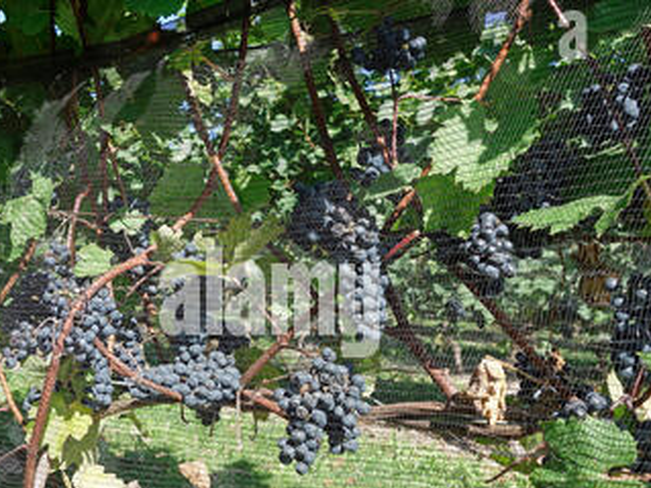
What's the camera depth reading for the bunch of dark grapes near (196, 352)? Answer in a sentence.
Answer:
From the look of it, the bunch of dark grapes near (196, 352) is 96.1 centimeters from the camera.
Would the bunch of dark grapes near (196, 352) go between two walls 7.8 centimeters apart? (yes/no)
Answer:
no
Quick check: width of the red-tinged vine stem near (358, 92)? Answer in a sentence.
Answer:
To grasp the red-tinged vine stem near (358, 92), the gripper must open about 0.8 centimeters.
Give an estimate of the overall length of the bunch of dark grapes near (196, 352). Answer in a sentence.
Answer:
Physically, the bunch of dark grapes near (196, 352) is about 17.2 centimeters in length.
What distance is the grape cluster near (47, 325) from the camera at? Answer in a sentence.
Answer:
The z-distance from the camera to the grape cluster near (47, 325) is 101.5 centimeters.
